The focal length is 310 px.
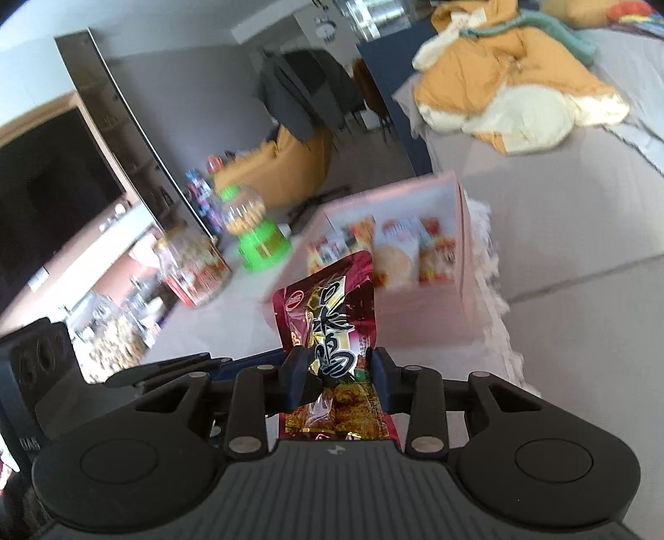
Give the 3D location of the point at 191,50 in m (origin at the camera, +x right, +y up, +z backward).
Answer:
(-1.918, 3.042, -2.897)

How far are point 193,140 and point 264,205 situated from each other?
3.186 metres

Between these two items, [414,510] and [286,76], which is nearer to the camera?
[414,510]

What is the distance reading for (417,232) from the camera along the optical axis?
0.316 metres

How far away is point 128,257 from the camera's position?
1974 millimetres

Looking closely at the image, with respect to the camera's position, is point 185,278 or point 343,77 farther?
point 343,77

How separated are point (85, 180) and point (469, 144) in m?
2.472

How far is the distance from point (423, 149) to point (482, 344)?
58.91 inches

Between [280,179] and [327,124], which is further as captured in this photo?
[280,179]

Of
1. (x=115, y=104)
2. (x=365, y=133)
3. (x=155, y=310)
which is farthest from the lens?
(x=365, y=133)

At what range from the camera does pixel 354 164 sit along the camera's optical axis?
105.94 inches

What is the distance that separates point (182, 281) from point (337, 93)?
1274 mm

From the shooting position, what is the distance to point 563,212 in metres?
0.406

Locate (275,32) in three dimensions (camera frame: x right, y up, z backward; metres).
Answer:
(-1.044, 4.211, -3.930)

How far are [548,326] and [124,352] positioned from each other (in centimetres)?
90.8

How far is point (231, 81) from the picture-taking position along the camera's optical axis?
3.628 meters

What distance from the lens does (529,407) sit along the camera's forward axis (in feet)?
0.220

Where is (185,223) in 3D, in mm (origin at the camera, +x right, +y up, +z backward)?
(-280, 105, -516)

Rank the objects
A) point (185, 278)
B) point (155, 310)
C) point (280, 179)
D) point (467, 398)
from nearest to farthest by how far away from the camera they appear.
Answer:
point (467, 398)
point (185, 278)
point (155, 310)
point (280, 179)

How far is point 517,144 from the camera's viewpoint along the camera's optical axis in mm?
576

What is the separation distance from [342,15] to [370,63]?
371.1 cm

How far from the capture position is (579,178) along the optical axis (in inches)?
16.84

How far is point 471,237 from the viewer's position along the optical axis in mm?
293
